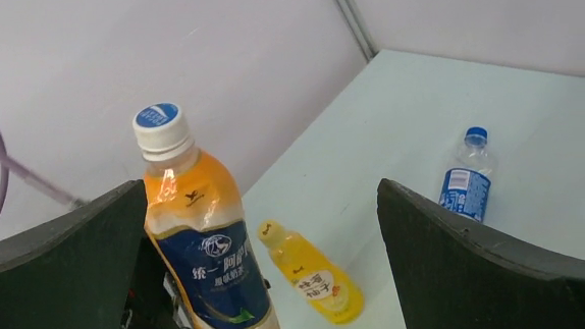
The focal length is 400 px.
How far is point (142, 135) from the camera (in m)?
0.231
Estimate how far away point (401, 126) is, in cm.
76.9
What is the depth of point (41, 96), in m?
0.691
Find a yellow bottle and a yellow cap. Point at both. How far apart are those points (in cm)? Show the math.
Yellow bottle: pixel (325, 286), depth: about 51.4 cm
Yellow cap: pixel (271, 232), depth: about 46.8 cm
Offset across the image: about 10.7 cm
Depth offset = 51.4 - 46.8 = 4.6 cm
Total distance = sqrt(offset across the image^2 + depth offset^2) = sqrt(10.7^2 + 4.6^2) = 11.6 cm
